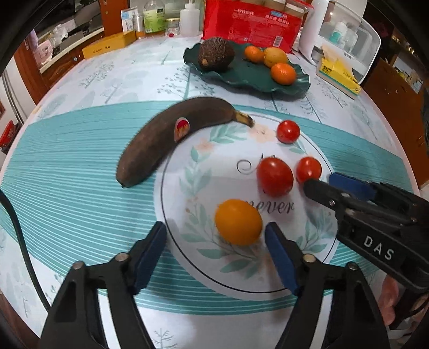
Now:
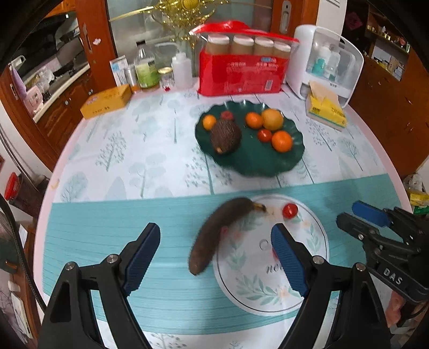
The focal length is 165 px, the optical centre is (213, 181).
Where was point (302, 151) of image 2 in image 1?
[307, 87]
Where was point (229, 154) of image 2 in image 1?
[217, 71]
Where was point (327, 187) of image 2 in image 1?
[337, 133]
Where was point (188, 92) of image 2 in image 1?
[191, 38]
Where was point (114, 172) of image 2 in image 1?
[90, 88]
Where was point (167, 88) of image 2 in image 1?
[171, 34]
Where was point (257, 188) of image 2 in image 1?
[246, 104]
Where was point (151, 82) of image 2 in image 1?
[156, 28]
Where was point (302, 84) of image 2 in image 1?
[314, 47]
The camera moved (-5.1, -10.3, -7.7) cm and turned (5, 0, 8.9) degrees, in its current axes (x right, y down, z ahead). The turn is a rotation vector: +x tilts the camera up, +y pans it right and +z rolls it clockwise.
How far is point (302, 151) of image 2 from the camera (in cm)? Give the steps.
Match in image 1: (307, 87)
Lens distortion: too large to triangulate
Depth by eye: about 30.6 cm
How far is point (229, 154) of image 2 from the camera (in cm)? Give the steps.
Match in image 1: (217, 71)
Lens distortion: too large to triangulate
Depth by eye: about 31.3 cm
